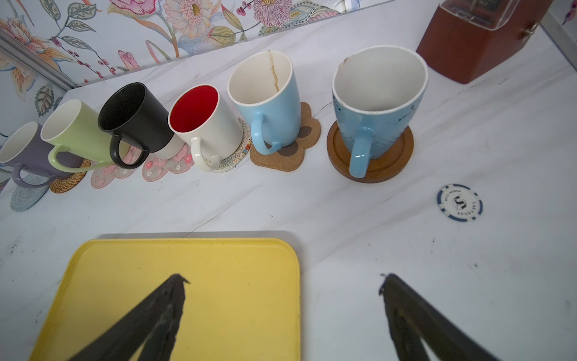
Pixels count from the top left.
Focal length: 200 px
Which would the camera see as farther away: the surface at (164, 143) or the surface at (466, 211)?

the surface at (164, 143)

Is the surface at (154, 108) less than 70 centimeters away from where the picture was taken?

yep

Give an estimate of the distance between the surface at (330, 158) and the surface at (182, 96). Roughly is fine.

24 centimeters

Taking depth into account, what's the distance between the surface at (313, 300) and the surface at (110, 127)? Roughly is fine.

38 centimeters

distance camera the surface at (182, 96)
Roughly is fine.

31 centimeters

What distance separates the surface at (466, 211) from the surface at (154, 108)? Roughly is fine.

43 centimeters

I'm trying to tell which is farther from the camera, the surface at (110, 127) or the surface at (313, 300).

the surface at (110, 127)

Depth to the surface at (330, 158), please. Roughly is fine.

28 centimeters

